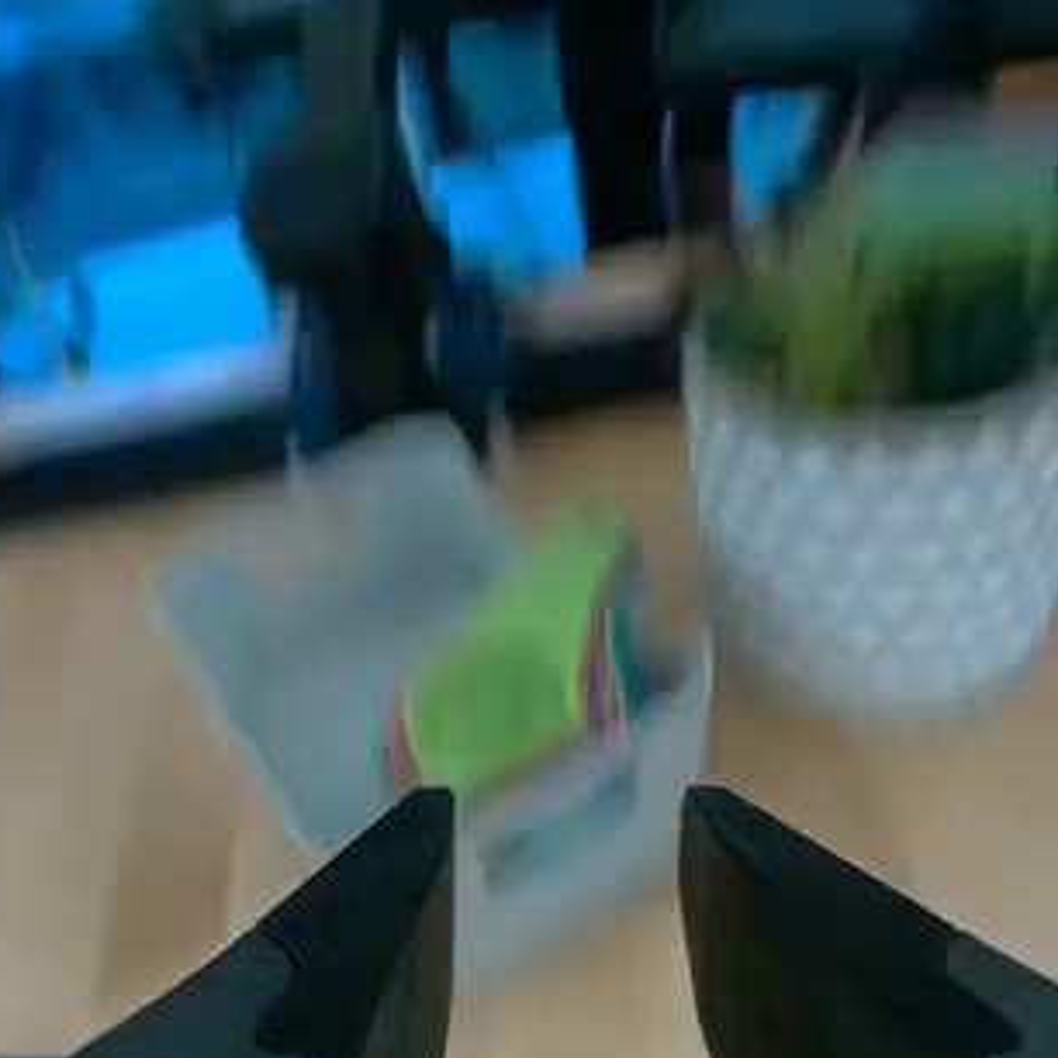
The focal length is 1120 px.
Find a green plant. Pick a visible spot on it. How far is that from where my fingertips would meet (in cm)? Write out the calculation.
Where the fingertips would meet: pixel (563, 830), depth ≈ 11.0 cm
Green plant: pixel (921, 292), depth ≈ 32.5 cm
Forward = object depth - fingertip depth = 32.5 - 11.0 = 21.5 cm
Right of the fingertips ≈ 12.5 cm
Down from the fingertips ≈ -11.9 cm
Total distance = √(forward² + right² + down²) = √(21.5² + 12.5² + (-11.9)²) = 27.6 cm
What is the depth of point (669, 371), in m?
0.584
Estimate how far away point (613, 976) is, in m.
0.353
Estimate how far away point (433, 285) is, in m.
0.549
